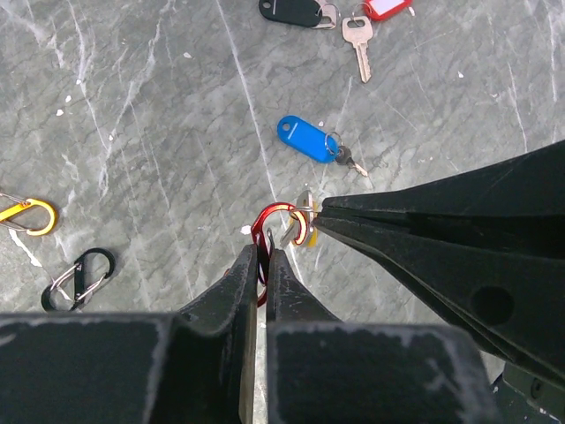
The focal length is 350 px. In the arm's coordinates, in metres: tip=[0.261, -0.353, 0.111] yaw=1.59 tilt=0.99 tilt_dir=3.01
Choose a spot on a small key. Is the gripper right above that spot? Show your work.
Small key: pixel (356, 34)
Where the gripper would land: (254, 254)
Offset right in the picture ≈ 0.076 m
Offset up in the picture ≈ 0.173 m
Picture right, in the arm's axes = (cos(yaw), sin(yaw)) = (cos(1.59), sin(1.59)) = (-0.019, 1.000)
Picture up, in the arm's axes = (-sin(yaw), cos(yaw)) = (-1.000, -0.019)
Move = offset right * picture right + offset up * picture up = 0.076 * (-0.019, 1.000) + 0.173 * (-1.000, -0.019) = (-0.174, 0.073) m
Target = tip + move = (0.261, -0.353) + (-0.174, 0.073) = (0.087, -0.280) m
Length of the move = sqrt((-0.174)^2 + 0.073^2) = 0.189 m
Lined up (within 0.02 m)? 0.189 >= 0.02, so no
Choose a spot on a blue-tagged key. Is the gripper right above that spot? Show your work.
Blue-tagged key: pixel (295, 132)
Where the gripper would land: (254, 254)
Offset right in the picture ≈ 0.028 m
Offset up in the picture ≈ 0.089 m
Picture right, in the arm's axes = (cos(yaw), sin(yaw)) = (cos(1.59), sin(1.59)) = (-0.019, 1.000)
Picture up, in the arm's axes = (-sin(yaw), cos(yaw)) = (-1.000, -0.019)
Move = offset right * picture right + offset up * picture up = 0.028 * (-0.019, 1.000) + 0.089 * (-1.000, -0.019) = (-0.090, 0.026) m
Target = tip + move = (0.261, -0.353) + (-0.090, 0.026) = (0.171, -0.327) m
Length of the move = sqrt((-0.090)^2 + 0.026^2) = 0.094 m
Lined up (within 0.02 m)? 0.094 >= 0.02, so no
